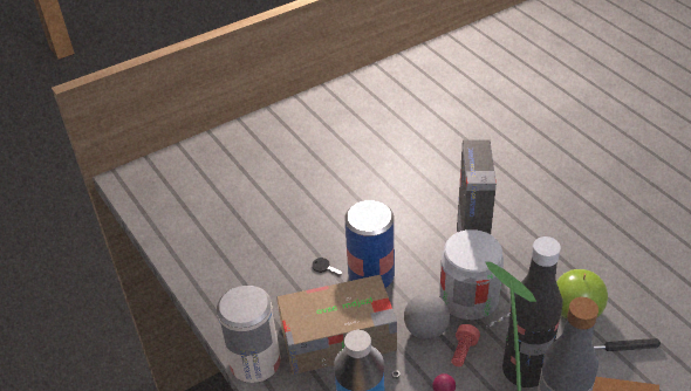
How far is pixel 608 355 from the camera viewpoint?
111.2 centimetres

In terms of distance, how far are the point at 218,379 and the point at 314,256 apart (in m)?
0.727

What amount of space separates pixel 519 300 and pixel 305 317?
27.8 centimetres

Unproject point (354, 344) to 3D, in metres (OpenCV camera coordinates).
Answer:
(0.010, 0.168, 0.965)

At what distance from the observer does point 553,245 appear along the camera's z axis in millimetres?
946

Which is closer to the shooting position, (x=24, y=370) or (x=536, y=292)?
(x=536, y=292)

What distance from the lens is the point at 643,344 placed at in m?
1.107

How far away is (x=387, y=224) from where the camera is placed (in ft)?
3.725

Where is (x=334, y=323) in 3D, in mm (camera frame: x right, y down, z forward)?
(-14, 163, 1093)

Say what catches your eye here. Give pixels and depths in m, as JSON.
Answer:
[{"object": "screwdriver", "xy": [629, 344], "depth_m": 1.107}, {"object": "bottle", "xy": [535, 315], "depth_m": 0.986}, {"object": "ball", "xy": [426, 316], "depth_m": 1.105}]

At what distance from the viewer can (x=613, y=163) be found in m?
1.386

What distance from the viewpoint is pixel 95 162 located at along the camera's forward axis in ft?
4.597

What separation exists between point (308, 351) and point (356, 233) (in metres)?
0.165

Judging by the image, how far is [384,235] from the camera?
1137 millimetres

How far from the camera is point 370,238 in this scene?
1.131 meters

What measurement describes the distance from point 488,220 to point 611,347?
23.1cm
